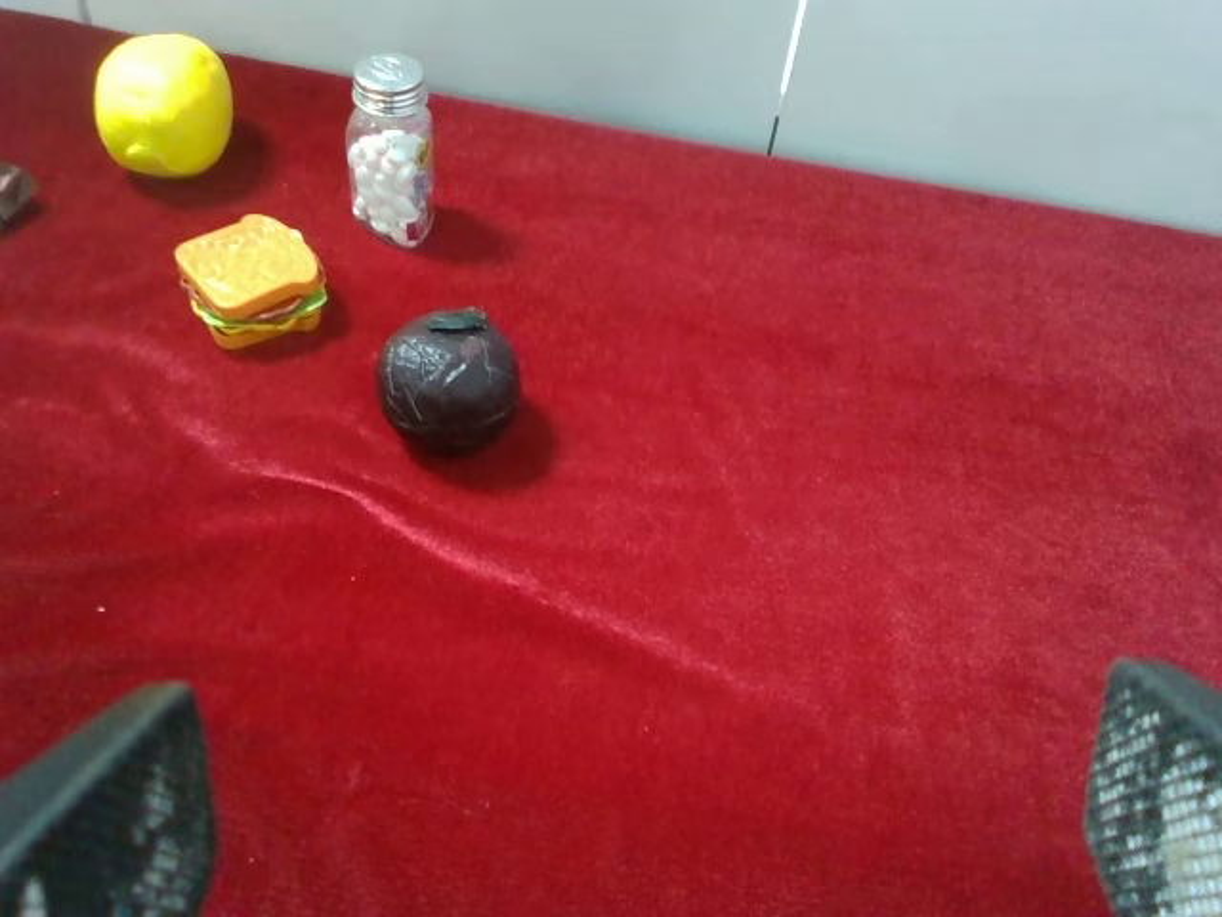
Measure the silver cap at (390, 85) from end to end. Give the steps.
True size ≈ 3.1 cm
Edge pixels: (354, 85), (424, 85)
Size in pixels = 424 - 354 = 70 px
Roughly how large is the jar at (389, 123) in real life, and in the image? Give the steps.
True size ≈ 8.7 cm
Edge pixels: (389, 54), (389, 239)
Size in pixels = 239 - 54 = 185 px
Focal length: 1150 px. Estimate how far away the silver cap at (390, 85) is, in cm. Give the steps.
Distance = focal length × true size / size in pixels = 1150 × 3.1 / 70 = 50.9 cm
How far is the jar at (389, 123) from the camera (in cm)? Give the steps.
Distance = focal length × true size / size in pixels = 1150 × 8.7 / 185 = 54.1 cm
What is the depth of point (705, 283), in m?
0.573
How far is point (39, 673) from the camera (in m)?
0.406
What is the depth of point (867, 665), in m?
0.436
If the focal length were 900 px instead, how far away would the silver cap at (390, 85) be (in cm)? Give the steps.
Distance = focal length × true size / size in pixels = 900 × 3.1 / 70 = 39.9 cm
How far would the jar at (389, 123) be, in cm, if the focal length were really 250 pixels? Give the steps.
Distance = focal length × true size / size in pixels = 250 × 8.7 / 185 = 11.8 cm
